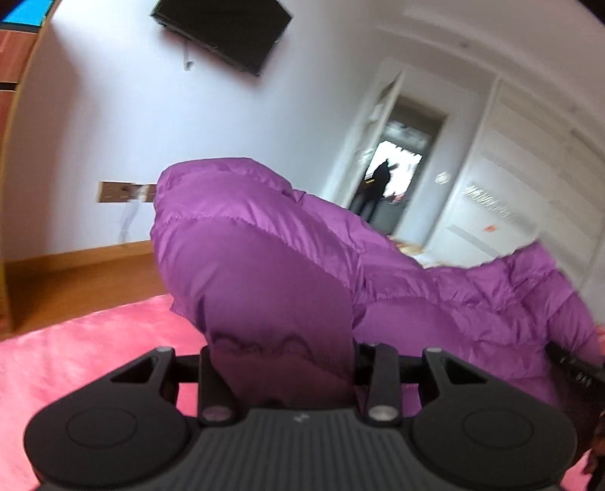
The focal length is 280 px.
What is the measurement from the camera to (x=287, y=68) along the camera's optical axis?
1.375 m

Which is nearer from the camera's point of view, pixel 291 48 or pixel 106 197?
pixel 106 197

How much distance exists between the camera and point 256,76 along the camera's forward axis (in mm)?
1143

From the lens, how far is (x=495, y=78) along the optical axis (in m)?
1.614

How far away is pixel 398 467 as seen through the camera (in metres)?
0.042

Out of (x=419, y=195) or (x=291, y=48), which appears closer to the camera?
(x=291, y=48)

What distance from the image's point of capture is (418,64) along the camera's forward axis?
6.942 ft

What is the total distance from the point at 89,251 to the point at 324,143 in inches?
75.11

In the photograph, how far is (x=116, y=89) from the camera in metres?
0.696

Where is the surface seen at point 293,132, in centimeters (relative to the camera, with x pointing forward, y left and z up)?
(178.5, 4.9, 92.3)

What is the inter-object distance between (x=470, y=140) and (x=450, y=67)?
0.752m

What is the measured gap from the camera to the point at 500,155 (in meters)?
1.729

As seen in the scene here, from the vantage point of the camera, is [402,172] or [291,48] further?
[402,172]

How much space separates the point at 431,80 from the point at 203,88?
232.9 cm

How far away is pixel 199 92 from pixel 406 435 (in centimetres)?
134.8

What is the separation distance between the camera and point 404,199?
2.732 m

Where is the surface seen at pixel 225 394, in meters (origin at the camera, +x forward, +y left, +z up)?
(0.069, 0.020, -0.034)

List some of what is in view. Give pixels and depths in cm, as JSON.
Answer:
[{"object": "wooden floor", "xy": [76, 280], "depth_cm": 83.8}]
